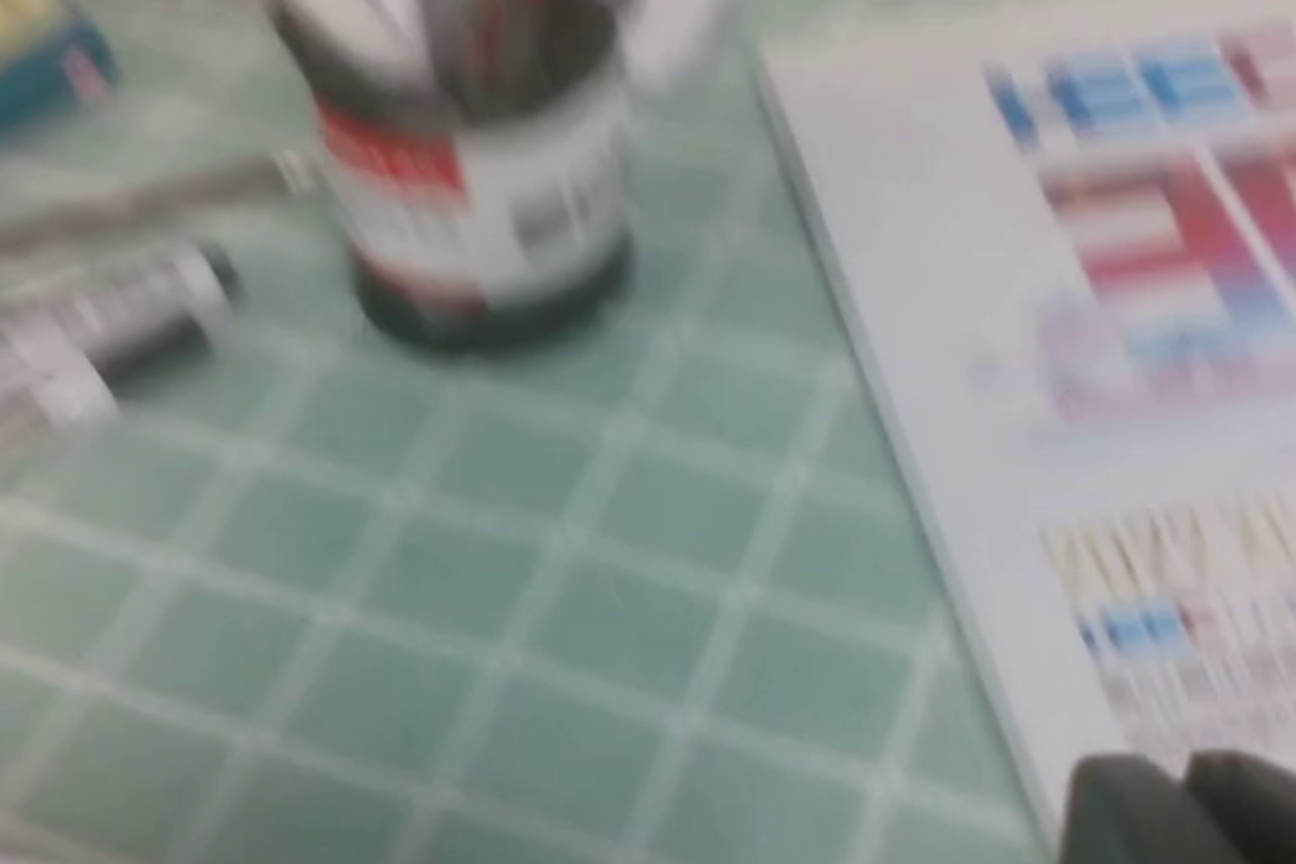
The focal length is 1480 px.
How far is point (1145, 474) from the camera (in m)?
0.360
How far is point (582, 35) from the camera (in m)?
0.361
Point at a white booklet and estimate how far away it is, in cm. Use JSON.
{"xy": [1186, 354], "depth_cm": 38.0}
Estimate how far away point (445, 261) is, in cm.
38.6
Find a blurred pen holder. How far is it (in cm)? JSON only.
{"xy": [487, 195], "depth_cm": 36.8}
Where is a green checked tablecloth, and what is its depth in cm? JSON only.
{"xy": [548, 649], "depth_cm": 35.9}
